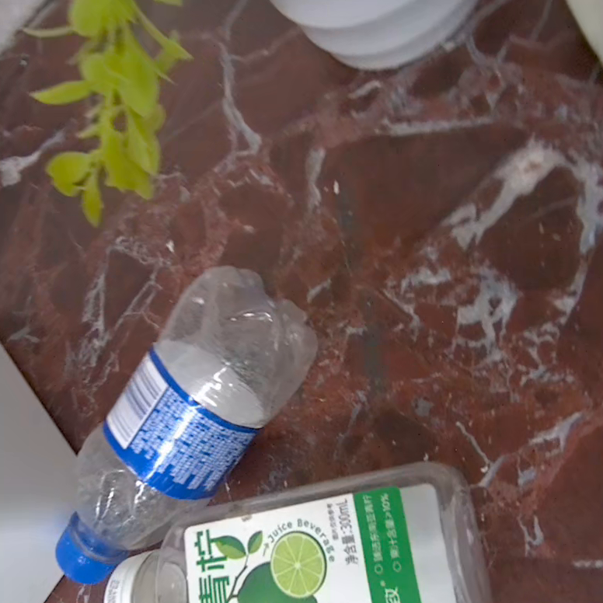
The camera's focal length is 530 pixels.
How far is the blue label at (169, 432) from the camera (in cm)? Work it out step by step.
True size ≈ 5.4 cm
Edge pixels: (122, 395), (225, 476)
Size in the image = √((225 − 122)² + (476 − 395)²) = 131 px
Depth = focal length × true size / size in the image = 530 × 5.4 / 131 = 21.8 cm
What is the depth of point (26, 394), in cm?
31.8
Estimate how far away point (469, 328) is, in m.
0.220
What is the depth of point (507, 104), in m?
0.227
